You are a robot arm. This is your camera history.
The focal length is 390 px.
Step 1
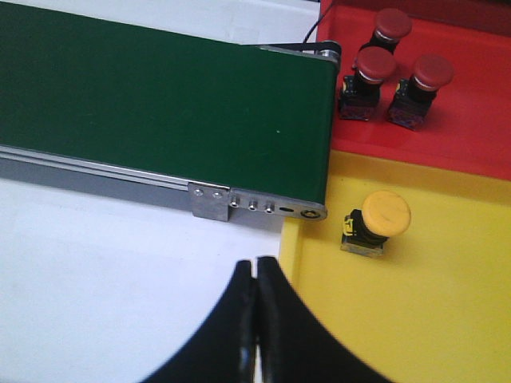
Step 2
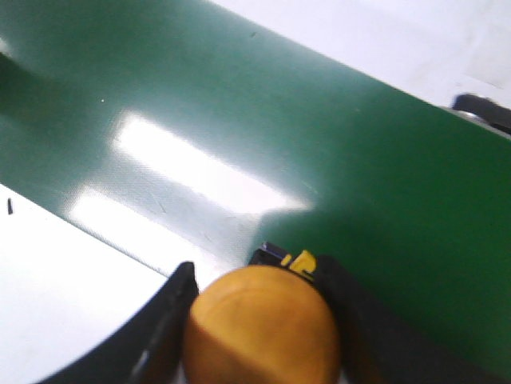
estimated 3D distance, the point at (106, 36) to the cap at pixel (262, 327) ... 20.6 cm
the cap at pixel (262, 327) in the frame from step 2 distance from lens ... 8.5 cm
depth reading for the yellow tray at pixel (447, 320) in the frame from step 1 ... 34.2 cm
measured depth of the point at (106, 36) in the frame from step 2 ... 23.2 cm
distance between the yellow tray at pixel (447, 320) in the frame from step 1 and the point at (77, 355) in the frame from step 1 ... 30.9 cm
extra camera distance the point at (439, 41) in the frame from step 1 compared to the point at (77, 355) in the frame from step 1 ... 17.9 cm
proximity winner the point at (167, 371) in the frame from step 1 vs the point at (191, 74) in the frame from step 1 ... The point at (167, 371) in the frame from step 1
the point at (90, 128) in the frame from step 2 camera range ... 22.8 cm
